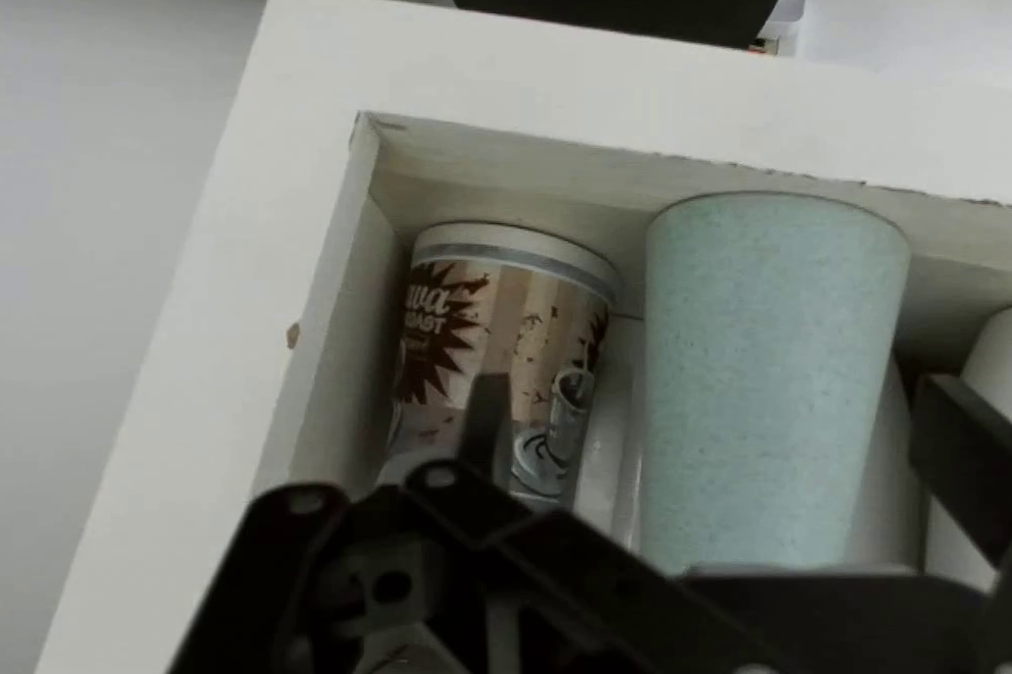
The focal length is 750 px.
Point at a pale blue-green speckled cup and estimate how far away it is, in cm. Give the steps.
Location: (778, 267)
Edges: (645, 381), (881, 386)
Size in pixels = √((881 − 645)² + (386 − 381)²) = 236 px
True size ≈ 7.2 cm
Distance = focal length × true size ÷ size in pixels = 750 × 7.2 ÷ 236 = 22.9 cm
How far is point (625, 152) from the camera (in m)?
0.21
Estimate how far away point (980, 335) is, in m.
0.29
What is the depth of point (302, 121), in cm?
21.2
